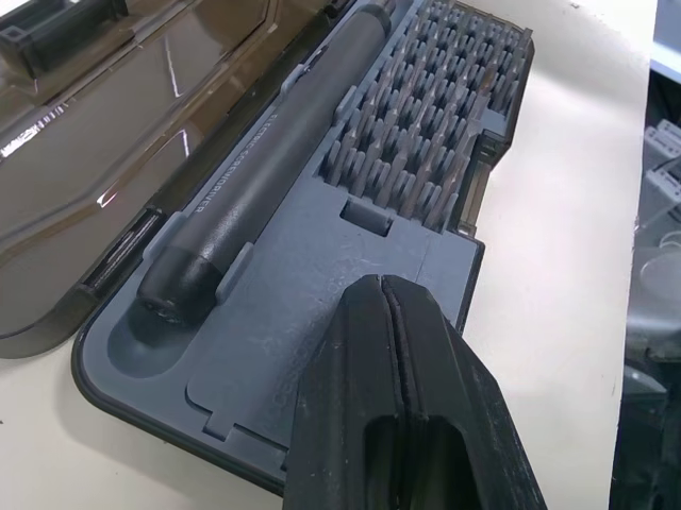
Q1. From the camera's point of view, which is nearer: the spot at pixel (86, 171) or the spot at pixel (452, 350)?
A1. The spot at pixel (452, 350)

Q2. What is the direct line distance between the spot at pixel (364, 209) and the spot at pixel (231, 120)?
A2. 0.054 metres

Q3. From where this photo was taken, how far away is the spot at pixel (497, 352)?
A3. 0.117 metres

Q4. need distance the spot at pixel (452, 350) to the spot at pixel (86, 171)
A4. 0.107 metres

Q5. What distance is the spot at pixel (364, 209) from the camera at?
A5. 0.117 metres

